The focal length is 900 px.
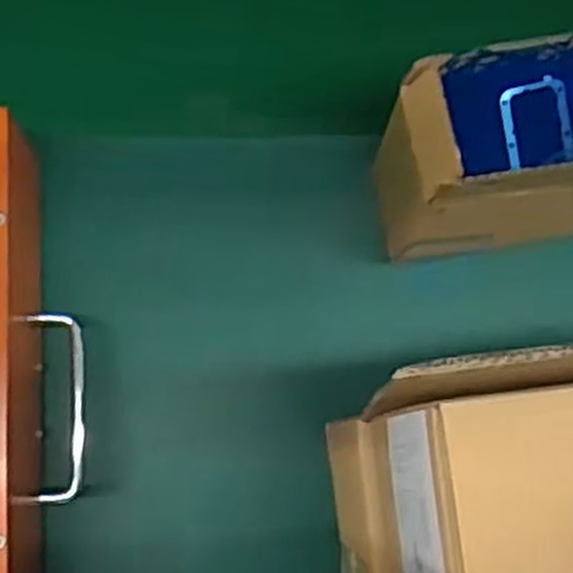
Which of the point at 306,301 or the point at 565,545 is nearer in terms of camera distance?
the point at 565,545

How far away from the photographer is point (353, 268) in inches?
23.68

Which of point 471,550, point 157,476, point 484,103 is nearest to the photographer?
point 471,550

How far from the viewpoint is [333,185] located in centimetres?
59.8

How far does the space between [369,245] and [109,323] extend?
0.179 m

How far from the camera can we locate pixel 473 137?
20.93 inches

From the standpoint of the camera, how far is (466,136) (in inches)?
20.82

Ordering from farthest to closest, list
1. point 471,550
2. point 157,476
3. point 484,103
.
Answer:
point 157,476 → point 484,103 → point 471,550

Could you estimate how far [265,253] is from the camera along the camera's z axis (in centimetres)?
60.1

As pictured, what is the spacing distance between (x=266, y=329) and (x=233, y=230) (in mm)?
69

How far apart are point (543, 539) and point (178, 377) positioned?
1.073 ft

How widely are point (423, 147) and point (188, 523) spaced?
0.923ft

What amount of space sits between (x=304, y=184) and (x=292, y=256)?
1.86 inches

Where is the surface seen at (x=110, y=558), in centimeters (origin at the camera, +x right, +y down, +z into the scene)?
(-11.3, 17.4, 56.8)

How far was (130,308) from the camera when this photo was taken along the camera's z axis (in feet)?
1.953

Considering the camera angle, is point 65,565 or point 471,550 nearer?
point 471,550

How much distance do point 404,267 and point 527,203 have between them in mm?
101

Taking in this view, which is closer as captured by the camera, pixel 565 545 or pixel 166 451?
pixel 565 545

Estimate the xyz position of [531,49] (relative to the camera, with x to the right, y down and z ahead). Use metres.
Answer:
(0.135, -0.130, 0.499)

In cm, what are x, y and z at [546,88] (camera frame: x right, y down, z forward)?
(15.1, -11.4, 52.3)

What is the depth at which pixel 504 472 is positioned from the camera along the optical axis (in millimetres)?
319

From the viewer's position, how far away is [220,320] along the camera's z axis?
0.600 meters

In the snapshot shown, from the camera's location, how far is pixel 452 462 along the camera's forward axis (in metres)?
0.316
